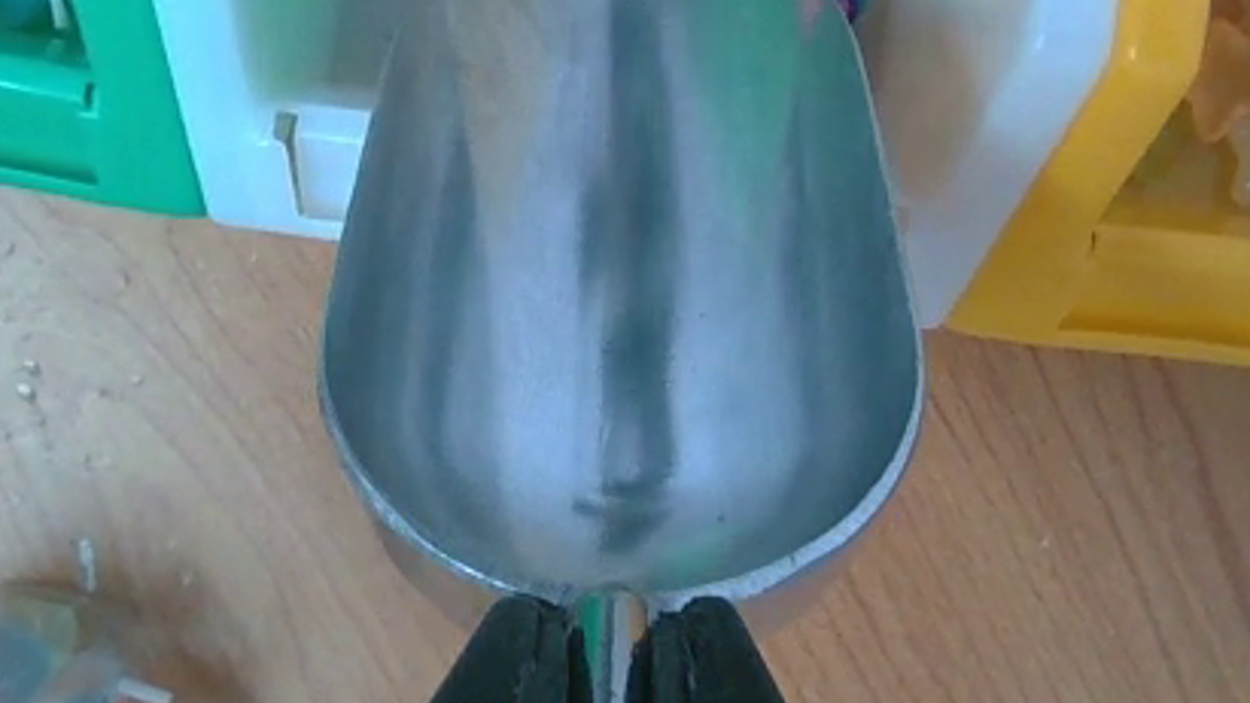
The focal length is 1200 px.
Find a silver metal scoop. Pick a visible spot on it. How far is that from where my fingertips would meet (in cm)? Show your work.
Where the fingertips would meet: at (617, 664), depth ≈ 9.5 cm
Silver metal scoop: at (625, 372), depth ≈ 10.6 cm
Forward = object depth - fingertip depth = 10.6 - 9.5 = 1.1 cm
Right of the fingertips ≈ 0.1 cm
Down from the fingertips ≈ -2.2 cm
Straight-line distance = √(forward² + right² + down²) = √(1.1² + 0.1² + (-2.2)²) = 2.5 cm
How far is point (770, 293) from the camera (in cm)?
11.3
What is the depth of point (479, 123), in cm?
12.6
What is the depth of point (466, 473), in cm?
10.0
